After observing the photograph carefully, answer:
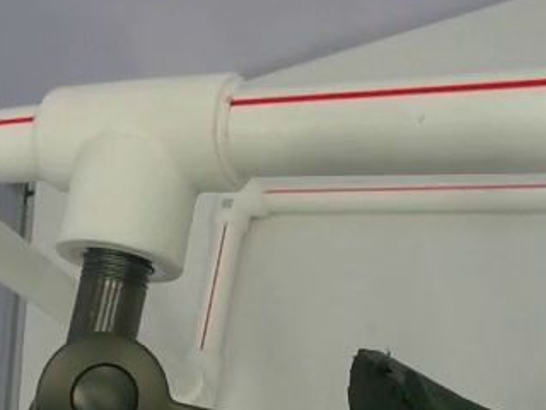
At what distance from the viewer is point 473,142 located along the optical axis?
0.537 feet

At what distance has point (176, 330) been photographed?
601mm

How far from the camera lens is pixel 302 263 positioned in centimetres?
59.9

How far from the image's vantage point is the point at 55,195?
0.728 m

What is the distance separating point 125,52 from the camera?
26.54 inches

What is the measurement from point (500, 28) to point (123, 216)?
565mm

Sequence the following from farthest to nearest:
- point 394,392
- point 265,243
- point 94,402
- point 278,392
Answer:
1. point 265,243
2. point 278,392
3. point 94,402
4. point 394,392

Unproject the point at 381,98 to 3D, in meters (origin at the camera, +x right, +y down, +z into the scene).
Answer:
(0.026, -0.025, 0.171)

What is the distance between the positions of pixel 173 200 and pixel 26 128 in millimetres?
59

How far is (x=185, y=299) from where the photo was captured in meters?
0.614

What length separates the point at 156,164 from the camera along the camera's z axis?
181 millimetres

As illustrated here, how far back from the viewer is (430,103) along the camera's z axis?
16.7 cm

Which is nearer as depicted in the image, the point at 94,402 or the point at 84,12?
the point at 94,402

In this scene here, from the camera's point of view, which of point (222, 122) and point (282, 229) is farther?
point (282, 229)

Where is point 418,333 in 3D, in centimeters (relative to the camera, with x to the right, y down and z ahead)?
(11.4, 10.2, 53.9)

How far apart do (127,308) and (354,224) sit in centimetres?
44.1

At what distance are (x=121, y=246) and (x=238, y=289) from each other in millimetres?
437

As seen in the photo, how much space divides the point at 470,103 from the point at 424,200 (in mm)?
437

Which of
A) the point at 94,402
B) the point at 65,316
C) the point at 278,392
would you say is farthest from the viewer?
the point at 278,392

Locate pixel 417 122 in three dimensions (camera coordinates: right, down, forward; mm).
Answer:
(33, -19, 167)

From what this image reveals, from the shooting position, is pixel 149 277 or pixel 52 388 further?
pixel 149 277

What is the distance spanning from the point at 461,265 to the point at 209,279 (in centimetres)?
21.1

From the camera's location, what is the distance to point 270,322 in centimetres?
58.0
